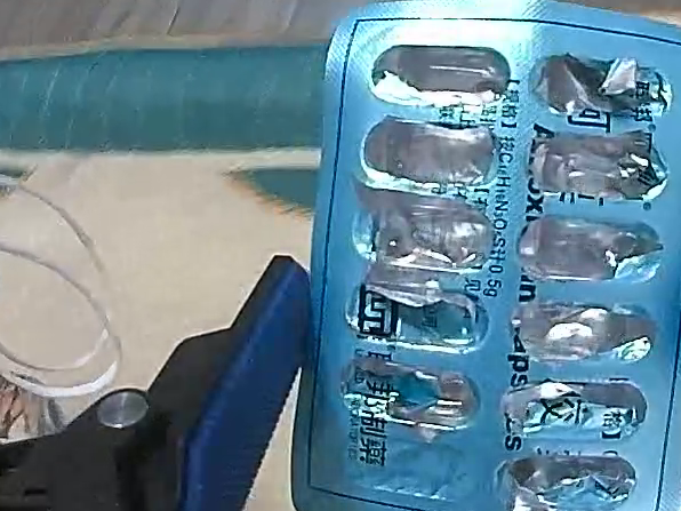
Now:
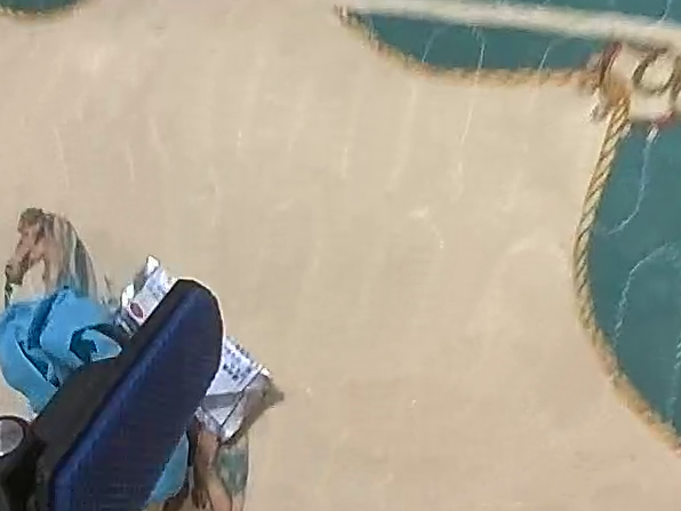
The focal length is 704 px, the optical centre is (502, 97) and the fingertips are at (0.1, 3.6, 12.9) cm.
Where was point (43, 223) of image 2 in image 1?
[15, 387]
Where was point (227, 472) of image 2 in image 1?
out of view
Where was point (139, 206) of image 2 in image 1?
[94, 363]
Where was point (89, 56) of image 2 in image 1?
[26, 236]
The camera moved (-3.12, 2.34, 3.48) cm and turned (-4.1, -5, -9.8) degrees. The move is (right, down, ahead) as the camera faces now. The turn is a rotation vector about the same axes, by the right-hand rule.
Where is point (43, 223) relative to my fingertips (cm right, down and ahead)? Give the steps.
Match in image 1: (15, 387)
Lens distortion: too large to triangulate
Estimated depth ≈ 21.8 cm
Right of the camera ≈ -17.0 cm
Down from the camera ≈ 4.7 cm
Offset = (right, down, depth) − fingertips = (-17.0, 4.7, 21.8) − (0.1, 3.6, 12.9) = (-17.1, 1.1, 8.9) cm
If I closed now, would that point be between the fingertips? no
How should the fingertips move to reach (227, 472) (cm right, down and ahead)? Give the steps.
Match in image 1: out of view, so can't triangulate
Estimated depth ≈ 18.4 cm
Right of the camera ≈ -8.5 cm
Down from the camera ≈ 11.6 cm
Offset = (right, down, depth) − fingertips = (-8.5, 11.6, 18.4) − (0.1, 3.6, 12.9) = (-8.6, 8.0, 5.5) cm
If I closed now, would that point be between the fingertips? no
